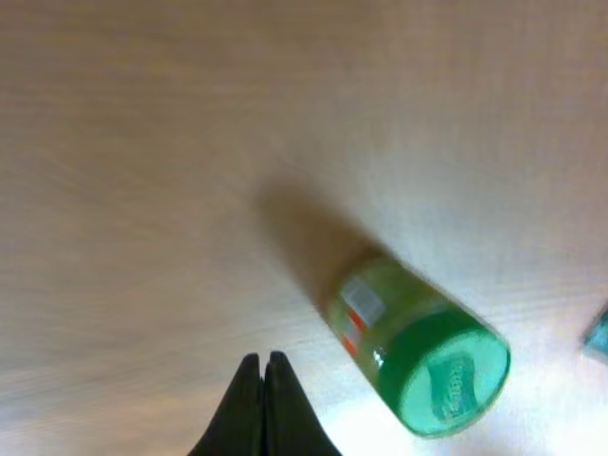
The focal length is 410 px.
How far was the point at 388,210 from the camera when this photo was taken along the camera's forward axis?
260 mm

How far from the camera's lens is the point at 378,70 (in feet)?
0.73

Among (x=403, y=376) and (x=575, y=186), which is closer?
(x=403, y=376)

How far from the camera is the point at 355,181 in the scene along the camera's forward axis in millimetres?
243

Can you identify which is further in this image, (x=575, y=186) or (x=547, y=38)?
(x=575, y=186)

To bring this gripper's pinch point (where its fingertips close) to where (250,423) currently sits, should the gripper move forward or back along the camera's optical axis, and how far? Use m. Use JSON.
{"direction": "back", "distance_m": 0.028}

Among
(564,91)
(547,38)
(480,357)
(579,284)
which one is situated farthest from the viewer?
(579,284)

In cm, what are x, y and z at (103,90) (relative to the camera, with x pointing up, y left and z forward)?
(6.1, 8.9, 17.5)

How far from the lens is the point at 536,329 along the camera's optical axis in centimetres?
36.4

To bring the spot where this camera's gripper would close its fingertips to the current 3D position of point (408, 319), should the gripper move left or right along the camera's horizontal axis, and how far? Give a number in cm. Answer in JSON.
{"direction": "right", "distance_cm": 6.1}

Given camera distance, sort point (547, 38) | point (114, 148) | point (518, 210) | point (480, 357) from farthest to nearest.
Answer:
point (518, 210) → point (547, 38) → point (480, 357) → point (114, 148)

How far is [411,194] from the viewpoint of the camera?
26.2 centimetres

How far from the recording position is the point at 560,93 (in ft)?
0.91

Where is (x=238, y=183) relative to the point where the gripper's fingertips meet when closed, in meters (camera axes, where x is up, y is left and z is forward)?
(0.058, 0.026, 0.121)

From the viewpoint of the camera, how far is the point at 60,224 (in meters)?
0.19

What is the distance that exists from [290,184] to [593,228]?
0.26m

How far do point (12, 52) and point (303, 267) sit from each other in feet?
0.59

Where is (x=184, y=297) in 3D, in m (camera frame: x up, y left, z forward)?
(-0.039, 0.068, 0.228)

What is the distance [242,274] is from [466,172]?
0.16 m

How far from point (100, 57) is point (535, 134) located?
0.27 m

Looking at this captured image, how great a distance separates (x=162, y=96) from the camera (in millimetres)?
186

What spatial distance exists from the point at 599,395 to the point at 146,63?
20.41 inches

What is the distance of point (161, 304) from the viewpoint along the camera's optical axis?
22.4cm

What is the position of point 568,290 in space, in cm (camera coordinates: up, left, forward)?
(-5.2, -21.9, 36.0)

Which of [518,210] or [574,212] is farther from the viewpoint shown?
[574,212]

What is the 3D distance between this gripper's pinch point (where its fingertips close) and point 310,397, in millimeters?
217

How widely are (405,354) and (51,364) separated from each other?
0.19 m
